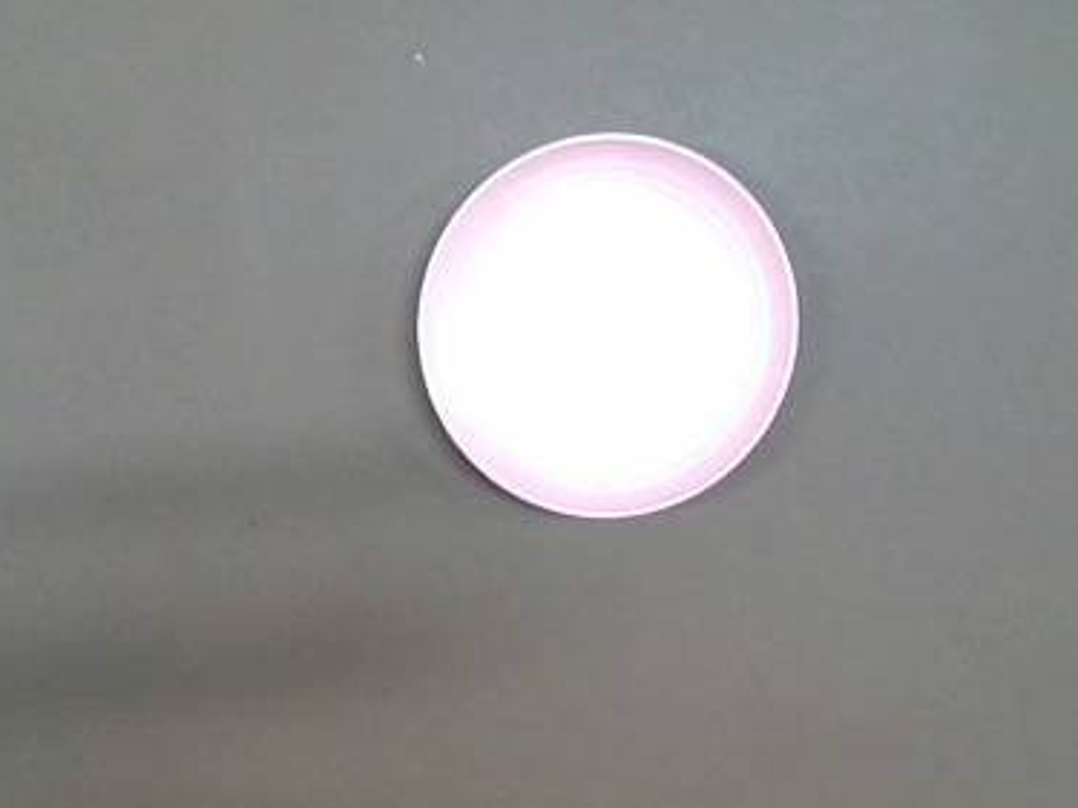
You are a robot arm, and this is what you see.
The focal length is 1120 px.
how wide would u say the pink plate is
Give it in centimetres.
about 19.7 centimeters

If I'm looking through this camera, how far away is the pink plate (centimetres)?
about 58.7 centimeters

